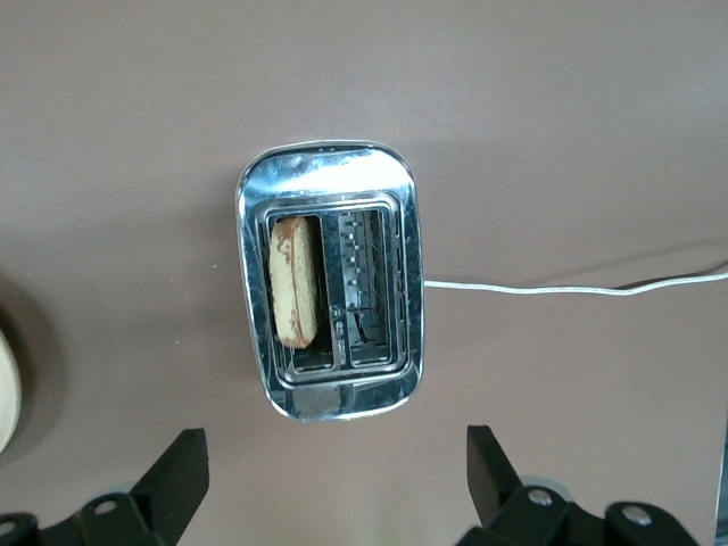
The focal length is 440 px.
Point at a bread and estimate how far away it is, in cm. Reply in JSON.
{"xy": [291, 264], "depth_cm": 34.3}
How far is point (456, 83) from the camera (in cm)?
51.7
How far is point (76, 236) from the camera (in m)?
0.505
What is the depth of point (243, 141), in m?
0.503
